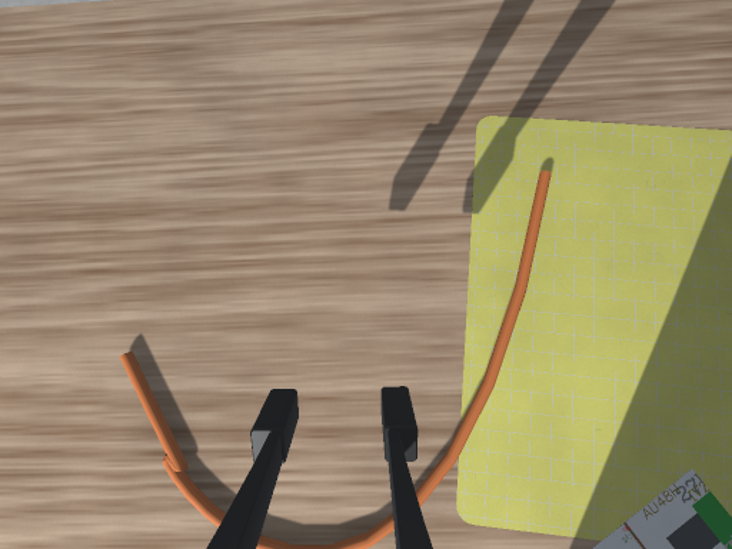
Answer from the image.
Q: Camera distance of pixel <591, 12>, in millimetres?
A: ~198 mm
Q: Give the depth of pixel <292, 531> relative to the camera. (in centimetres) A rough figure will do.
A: ~17 cm
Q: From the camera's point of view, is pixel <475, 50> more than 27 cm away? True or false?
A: false
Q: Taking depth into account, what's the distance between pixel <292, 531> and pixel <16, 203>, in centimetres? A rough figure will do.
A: ~24 cm
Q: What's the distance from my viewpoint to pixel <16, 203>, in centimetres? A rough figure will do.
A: ~20 cm
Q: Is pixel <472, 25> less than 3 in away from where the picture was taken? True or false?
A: false
